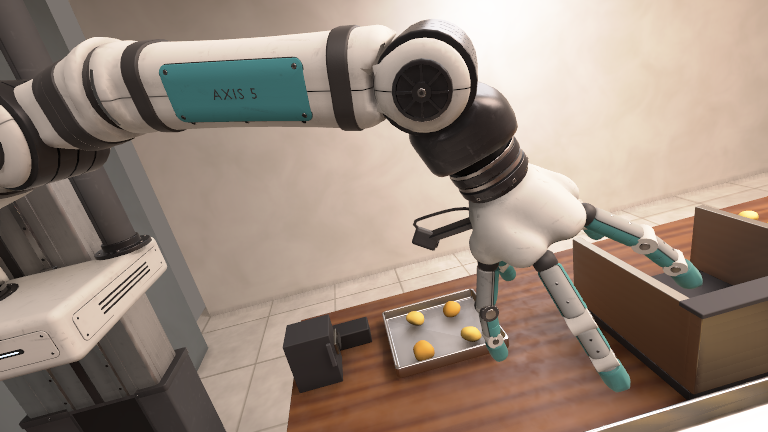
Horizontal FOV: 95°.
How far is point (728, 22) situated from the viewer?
266.0cm

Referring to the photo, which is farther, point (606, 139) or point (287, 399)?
point (606, 139)

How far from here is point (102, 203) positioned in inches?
23.93

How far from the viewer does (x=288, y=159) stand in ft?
8.238

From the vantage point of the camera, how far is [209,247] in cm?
262.7

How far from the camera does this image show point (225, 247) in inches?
104.12

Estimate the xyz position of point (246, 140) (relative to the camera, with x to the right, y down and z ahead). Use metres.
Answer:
(-0.939, -0.516, 2.431)

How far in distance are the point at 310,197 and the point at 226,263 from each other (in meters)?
0.817

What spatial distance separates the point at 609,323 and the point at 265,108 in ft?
2.660

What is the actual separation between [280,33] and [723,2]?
318.8 cm

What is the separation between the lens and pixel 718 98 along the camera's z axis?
284.4 centimetres

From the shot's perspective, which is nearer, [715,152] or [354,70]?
[354,70]

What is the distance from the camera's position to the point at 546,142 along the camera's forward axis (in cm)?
275.0

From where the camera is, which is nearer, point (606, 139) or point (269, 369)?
point (269, 369)

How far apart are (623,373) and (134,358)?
83.3 centimetres

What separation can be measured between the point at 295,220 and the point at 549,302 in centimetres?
206.7

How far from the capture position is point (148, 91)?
28.7 cm

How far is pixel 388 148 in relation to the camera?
2589 mm

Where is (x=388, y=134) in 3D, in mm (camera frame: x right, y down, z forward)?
(32, -585, 2557)

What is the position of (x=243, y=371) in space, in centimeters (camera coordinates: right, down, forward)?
(-83.7, 92.6, 212.0)

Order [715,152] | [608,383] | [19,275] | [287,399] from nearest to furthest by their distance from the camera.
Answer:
1. [608,383]
2. [19,275]
3. [287,399]
4. [715,152]

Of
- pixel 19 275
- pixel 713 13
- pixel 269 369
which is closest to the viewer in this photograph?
pixel 19 275

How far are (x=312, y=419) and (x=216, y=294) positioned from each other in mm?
2338
